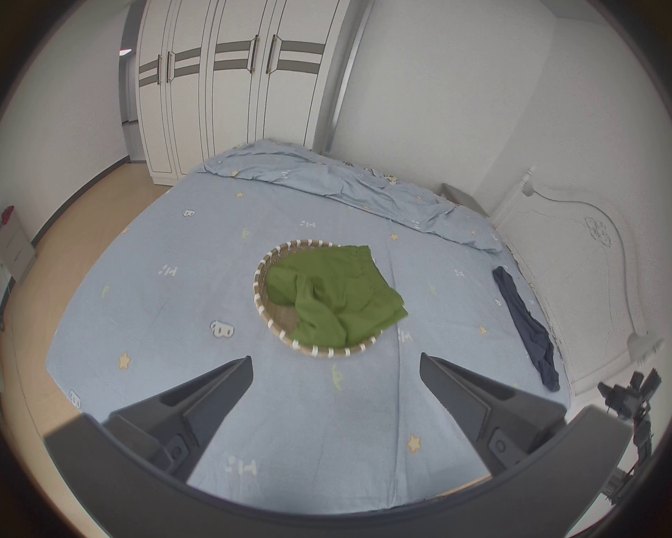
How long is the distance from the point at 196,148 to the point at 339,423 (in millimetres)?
1776

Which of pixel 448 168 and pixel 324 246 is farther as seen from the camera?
pixel 448 168

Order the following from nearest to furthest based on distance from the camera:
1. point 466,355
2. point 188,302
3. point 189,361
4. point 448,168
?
point 189,361
point 188,302
point 466,355
point 448,168

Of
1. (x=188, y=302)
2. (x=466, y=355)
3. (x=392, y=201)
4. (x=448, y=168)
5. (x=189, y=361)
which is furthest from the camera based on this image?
(x=448, y=168)

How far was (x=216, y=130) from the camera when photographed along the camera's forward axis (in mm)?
943

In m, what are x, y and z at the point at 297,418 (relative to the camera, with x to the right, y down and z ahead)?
(-0.067, 0.260, 0.260)

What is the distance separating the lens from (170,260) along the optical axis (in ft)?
1.249

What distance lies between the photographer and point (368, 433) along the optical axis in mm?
265

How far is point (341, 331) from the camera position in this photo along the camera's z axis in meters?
0.295

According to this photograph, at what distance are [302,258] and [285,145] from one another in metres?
0.896

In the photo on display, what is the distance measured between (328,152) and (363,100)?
0.542 meters

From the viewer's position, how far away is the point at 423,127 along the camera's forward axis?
48.16 inches

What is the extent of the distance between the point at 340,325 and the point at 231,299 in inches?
9.92

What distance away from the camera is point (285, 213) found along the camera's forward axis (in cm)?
60.8

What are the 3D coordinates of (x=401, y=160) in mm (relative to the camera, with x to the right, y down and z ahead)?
(597, -991, 1479)

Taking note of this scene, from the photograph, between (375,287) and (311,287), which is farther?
(375,287)

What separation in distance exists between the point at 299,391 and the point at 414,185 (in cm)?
108.3

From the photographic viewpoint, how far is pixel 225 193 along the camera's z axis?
0.615m

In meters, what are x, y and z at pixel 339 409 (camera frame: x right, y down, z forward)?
(0.007, 0.257, 0.286)

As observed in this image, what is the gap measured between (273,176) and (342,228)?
0.390 m

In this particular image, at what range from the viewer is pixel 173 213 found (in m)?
0.484

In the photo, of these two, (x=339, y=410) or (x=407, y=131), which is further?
(x=407, y=131)

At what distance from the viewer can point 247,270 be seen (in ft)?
1.409
